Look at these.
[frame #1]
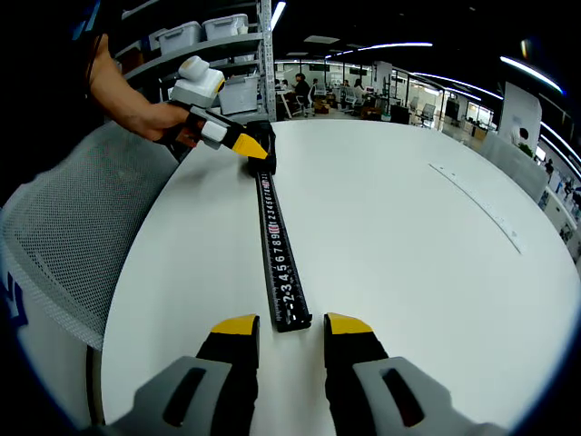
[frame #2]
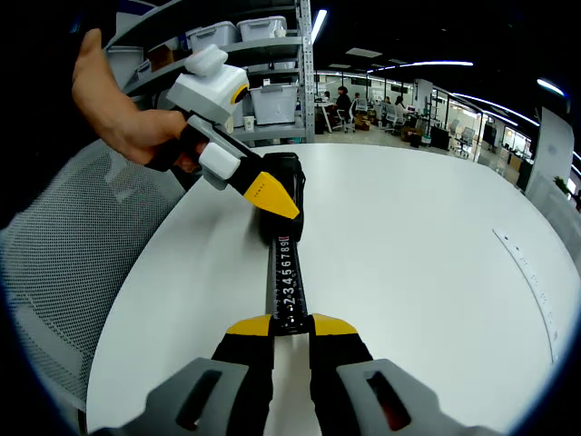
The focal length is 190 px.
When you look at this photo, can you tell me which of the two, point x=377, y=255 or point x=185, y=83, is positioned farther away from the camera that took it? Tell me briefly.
Looks like point x=377, y=255.
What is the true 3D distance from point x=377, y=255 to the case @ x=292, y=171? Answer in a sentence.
They're about 5.0 in apart.
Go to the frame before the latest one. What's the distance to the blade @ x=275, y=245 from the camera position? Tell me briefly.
Somewhere near 7.1 in.
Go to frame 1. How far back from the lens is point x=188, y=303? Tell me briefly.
About 5.6 in.
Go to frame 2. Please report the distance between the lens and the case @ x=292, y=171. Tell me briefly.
7.4 in.
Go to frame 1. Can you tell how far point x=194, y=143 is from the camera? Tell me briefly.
About 11.2 in.
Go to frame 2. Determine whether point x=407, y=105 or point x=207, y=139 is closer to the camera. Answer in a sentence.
That would be point x=207, y=139.
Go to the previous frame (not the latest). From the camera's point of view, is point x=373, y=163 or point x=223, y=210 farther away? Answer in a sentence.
Point x=373, y=163, it's more distant.
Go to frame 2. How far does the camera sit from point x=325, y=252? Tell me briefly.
Roughly 7.9 in.
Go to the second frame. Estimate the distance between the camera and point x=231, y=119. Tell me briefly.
37.7 in from the camera.
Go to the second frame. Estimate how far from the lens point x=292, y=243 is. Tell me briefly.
Depth: 7.0 in.
